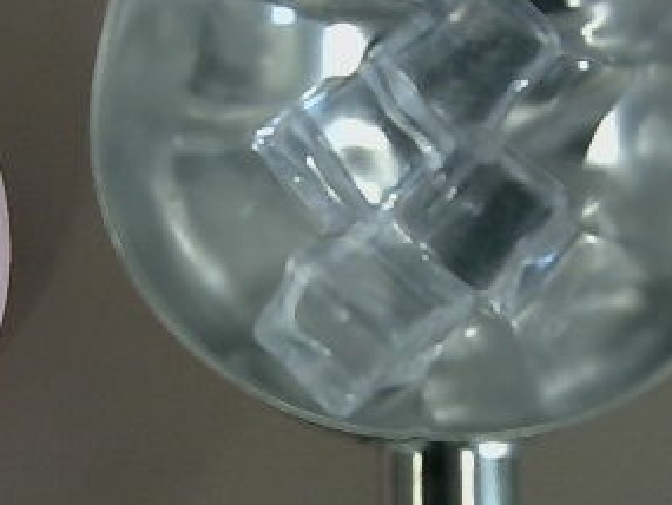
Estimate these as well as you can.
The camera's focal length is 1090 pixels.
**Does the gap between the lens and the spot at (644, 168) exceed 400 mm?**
no

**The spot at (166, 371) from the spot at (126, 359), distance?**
Between the spot at (166, 371) and the spot at (126, 359), the distance is 14 mm.

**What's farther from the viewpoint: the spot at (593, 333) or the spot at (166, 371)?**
In this photo, of the spot at (593, 333) and the spot at (166, 371), the more distant one is the spot at (166, 371).

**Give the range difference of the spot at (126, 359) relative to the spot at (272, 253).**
From the camera, the spot at (126, 359) is more distant than the spot at (272, 253) by 213 mm.

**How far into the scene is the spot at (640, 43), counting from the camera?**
The image puts the spot at (640, 43) at a depth of 168 mm.

